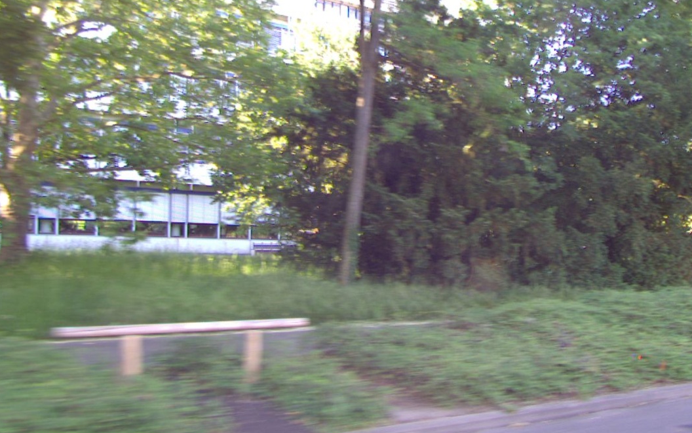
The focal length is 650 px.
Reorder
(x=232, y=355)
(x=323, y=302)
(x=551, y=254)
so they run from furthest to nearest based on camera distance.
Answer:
1. (x=551, y=254)
2. (x=323, y=302)
3. (x=232, y=355)

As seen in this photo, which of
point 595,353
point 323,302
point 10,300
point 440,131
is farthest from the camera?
point 440,131

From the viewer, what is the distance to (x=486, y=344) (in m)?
7.38

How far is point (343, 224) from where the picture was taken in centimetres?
1340

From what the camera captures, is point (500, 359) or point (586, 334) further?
point (586, 334)

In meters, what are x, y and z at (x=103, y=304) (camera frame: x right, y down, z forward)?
(-3.88, 1.36, 10.27)

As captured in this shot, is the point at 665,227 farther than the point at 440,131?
Yes

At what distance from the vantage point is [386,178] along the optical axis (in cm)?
1734

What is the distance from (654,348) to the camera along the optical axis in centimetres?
753

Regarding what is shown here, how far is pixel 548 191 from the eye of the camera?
17.2m

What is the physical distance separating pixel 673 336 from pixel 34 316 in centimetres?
876

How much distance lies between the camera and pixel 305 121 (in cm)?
1723

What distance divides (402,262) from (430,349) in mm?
7303

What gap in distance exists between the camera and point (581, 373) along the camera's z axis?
22.1 ft

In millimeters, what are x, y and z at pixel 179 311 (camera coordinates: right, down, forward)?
(-2616, 1436, 10101)

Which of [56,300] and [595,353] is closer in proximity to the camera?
[595,353]

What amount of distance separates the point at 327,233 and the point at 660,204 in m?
9.25

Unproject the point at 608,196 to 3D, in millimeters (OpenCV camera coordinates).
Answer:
(6646, -482, 16366)

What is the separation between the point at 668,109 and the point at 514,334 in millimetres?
11757

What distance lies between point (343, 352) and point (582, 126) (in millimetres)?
12288

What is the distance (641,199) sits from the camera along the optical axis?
56.6ft

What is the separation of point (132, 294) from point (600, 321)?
24.5 feet

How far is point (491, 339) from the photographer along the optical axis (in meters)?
7.55
